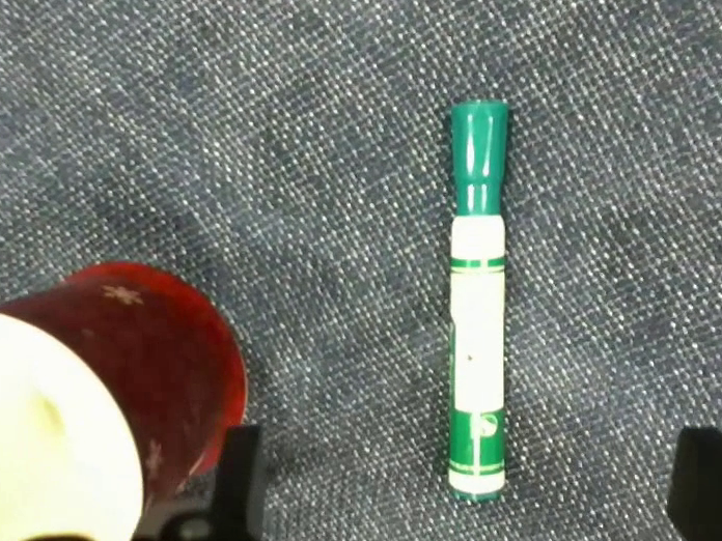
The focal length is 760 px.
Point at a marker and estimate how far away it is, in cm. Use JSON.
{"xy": [478, 315], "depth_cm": 24.8}
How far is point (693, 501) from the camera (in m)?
0.151
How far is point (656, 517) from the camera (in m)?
0.267
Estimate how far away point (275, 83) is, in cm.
25.0
